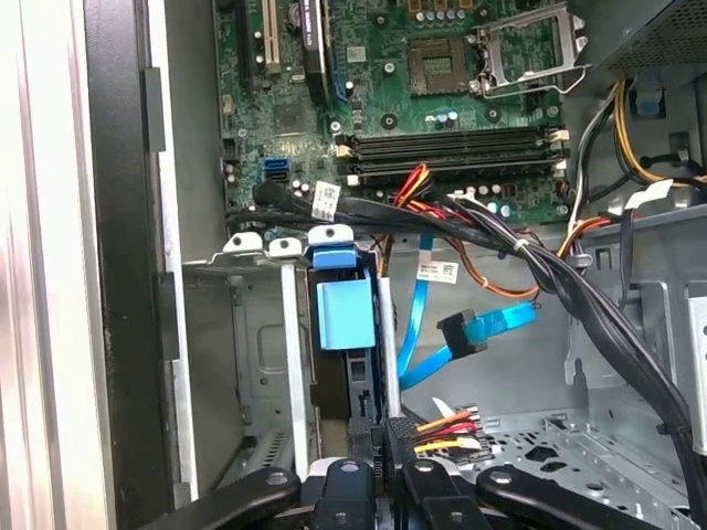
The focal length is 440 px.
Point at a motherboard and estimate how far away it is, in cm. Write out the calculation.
Location: (347, 93)
Edge pixels: (221, 112), (561, 112)
Span in the image = 561 - 221 = 340 px
Actual span ≈ 24.1 cm
Distance = focal length * actual span / span in the image = 440 * 24.1 / 340 = 31.2 cm
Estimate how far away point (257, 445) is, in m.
0.302
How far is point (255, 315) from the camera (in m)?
0.322
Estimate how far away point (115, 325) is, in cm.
15.1
